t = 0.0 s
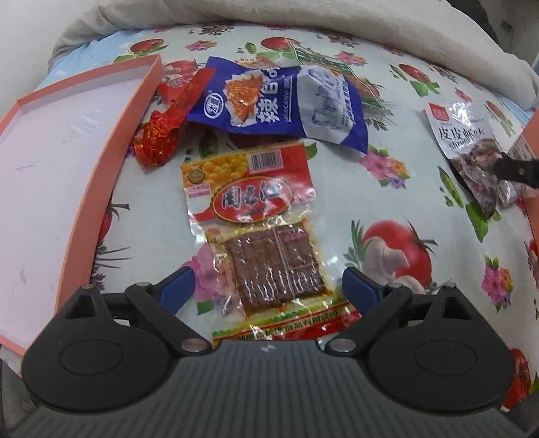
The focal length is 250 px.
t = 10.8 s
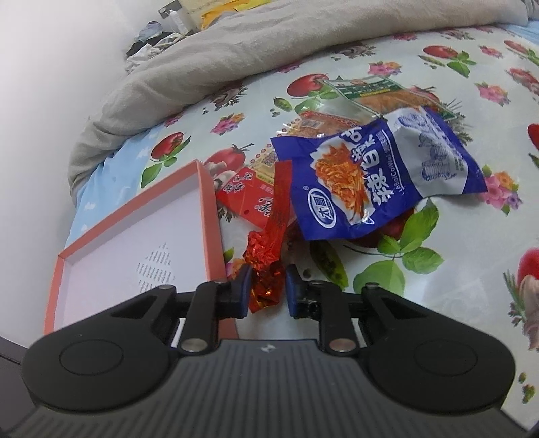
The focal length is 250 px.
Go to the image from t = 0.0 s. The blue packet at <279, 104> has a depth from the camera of 0.220 meters.
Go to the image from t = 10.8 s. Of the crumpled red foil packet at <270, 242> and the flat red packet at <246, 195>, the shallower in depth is the crumpled red foil packet.
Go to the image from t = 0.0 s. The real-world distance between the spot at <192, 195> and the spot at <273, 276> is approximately 0.081 meters.
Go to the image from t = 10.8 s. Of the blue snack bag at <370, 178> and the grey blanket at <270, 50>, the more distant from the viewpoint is the grey blanket.
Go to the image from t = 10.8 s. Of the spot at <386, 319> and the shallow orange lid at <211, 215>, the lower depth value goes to the spot at <386, 319>.
